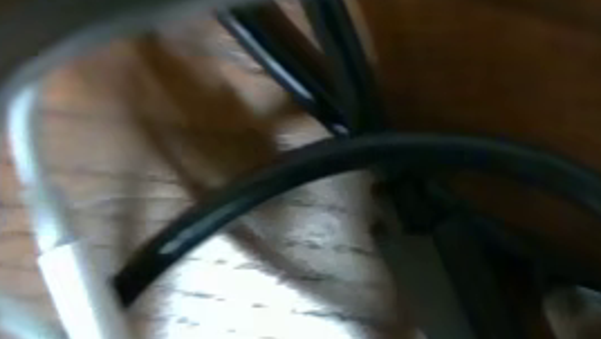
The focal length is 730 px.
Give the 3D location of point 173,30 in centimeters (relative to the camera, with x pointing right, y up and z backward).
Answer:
(-1.7, 1.9, -10.6)

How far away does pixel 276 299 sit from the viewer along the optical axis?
0.369 ft

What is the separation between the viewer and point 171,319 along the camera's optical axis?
0.384ft

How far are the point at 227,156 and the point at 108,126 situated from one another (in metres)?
0.018

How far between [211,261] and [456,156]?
0.041 metres

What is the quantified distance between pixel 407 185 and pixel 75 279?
0.047m

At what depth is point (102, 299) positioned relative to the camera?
0.337 ft

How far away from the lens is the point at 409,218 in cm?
9.8

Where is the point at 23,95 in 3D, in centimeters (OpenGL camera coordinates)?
(-3.9, 1.0, -11.2)

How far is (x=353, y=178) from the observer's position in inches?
4.13

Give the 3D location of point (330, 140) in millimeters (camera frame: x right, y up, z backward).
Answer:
(4, 4, -99)

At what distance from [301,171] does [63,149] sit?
3.8 cm

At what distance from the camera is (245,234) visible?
4.36 inches

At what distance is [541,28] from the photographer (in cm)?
9.4

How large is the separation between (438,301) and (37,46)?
2.64 inches

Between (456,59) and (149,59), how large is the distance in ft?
0.141

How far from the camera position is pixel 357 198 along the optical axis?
0.106 metres

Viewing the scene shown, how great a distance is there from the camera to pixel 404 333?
0.109m
